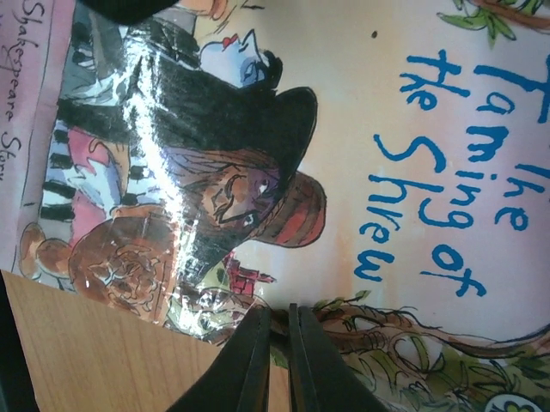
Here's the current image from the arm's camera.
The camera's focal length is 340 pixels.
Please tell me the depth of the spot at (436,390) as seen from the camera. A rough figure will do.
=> Around 3 inches.
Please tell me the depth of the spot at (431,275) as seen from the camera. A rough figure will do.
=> Around 3 inches.
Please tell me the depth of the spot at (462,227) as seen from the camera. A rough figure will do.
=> Around 3 inches.
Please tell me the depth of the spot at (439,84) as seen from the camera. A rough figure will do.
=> Around 3 inches.
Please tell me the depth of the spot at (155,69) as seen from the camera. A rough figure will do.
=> Around 4 inches.
